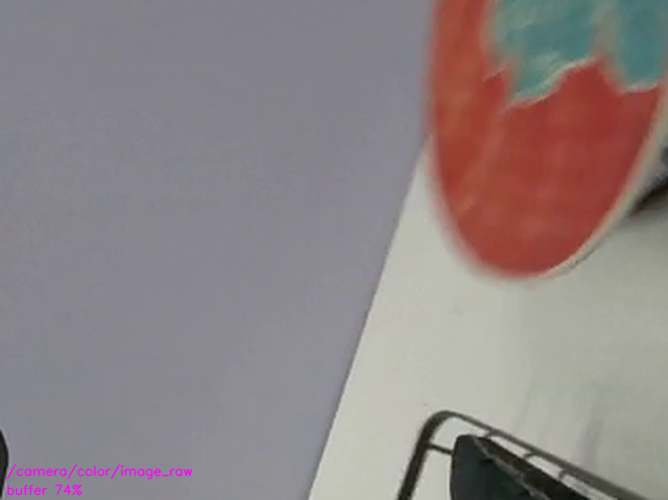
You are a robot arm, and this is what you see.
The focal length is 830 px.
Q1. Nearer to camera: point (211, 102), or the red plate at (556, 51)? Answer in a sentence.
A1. Measured from the camera, the closer of point (211, 102) and the red plate at (556, 51) is the red plate at (556, 51).

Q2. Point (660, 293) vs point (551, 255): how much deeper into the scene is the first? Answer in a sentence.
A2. Along the optical axis, point (660, 293) is offset behind point (551, 255) by 11.7 cm.

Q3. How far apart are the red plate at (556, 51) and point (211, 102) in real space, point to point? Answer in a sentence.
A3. A string stretched from the red plate at (556, 51) to point (211, 102) would measure 39.5 cm.

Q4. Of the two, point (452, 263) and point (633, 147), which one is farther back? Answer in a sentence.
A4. Between point (452, 263) and point (633, 147), the more distant from the lens is point (452, 263).

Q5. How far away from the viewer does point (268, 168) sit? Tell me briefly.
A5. The range from the camera to point (268, 168) is 76.6 cm.

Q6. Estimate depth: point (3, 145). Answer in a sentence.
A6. From where the picture was taken, point (3, 145) is about 67.5 cm away.

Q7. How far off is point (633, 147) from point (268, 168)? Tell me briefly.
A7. Going straight from point (268, 168) to point (633, 147) covers 45.5 cm.

